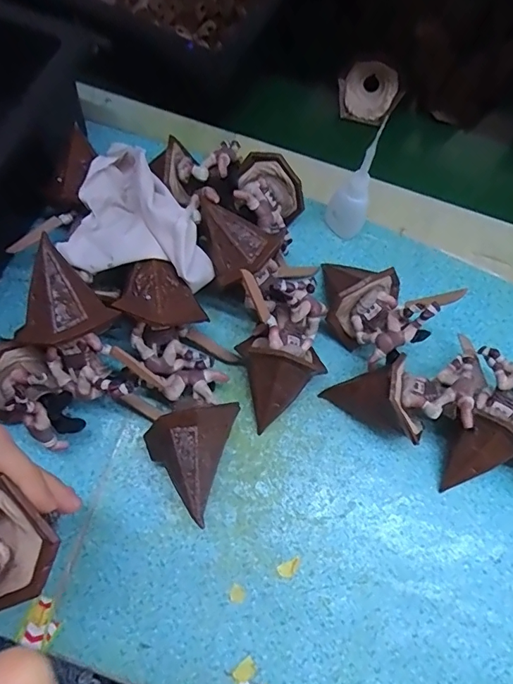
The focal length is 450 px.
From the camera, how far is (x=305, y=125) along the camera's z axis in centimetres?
60.2

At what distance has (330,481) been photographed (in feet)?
1.095

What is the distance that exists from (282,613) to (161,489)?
0.117m

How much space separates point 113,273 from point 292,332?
0.137 m

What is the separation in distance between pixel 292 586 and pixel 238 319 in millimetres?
200

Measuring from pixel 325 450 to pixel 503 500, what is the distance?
138 mm

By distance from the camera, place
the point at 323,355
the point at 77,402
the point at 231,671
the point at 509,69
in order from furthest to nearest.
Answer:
the point at 509,69
the point at 323,355
the point at 77,402
the point at 231,671

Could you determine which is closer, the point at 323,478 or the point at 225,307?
the point at 323,478

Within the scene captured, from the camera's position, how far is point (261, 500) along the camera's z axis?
325 mm

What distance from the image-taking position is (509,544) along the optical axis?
1.073 ft

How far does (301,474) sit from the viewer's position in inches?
13.14

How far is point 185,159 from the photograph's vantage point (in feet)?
1.232

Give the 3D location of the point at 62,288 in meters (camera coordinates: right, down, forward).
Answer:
(-0.120, -0.033, 0.279)

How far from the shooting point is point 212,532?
316 millimetres

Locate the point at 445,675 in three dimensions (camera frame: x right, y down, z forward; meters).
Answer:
(0.124, 0.219, 0.297)

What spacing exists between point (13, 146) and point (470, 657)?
454 mm

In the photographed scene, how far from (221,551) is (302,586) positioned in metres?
0.060

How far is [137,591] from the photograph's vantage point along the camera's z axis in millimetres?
298

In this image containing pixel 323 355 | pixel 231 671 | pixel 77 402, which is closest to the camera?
pixel 231 671

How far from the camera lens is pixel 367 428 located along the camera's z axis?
0.350 meters

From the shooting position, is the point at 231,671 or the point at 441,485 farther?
the point at 441,485

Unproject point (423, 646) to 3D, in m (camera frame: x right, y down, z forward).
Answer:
(0.112, 0.203, 0.302)

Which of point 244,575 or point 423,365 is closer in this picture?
point 244,575
